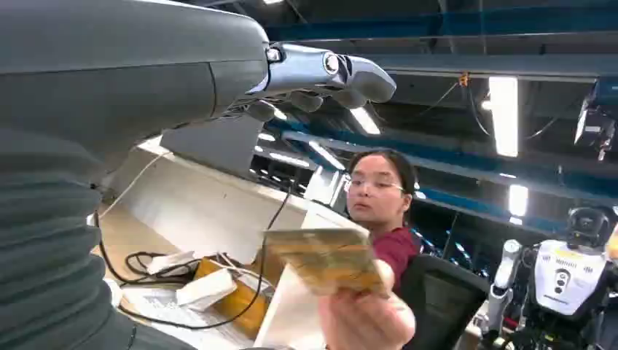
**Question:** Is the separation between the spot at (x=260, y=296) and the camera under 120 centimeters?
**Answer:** Yes.

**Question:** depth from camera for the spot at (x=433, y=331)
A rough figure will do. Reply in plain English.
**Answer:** That's 85 centimeters.

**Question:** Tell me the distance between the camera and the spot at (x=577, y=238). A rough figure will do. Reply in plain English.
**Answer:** The camera is 170 centimeters from the spot at (x=577, y=238).

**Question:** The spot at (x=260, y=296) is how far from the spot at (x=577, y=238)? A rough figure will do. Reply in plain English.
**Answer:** 195 centimeters

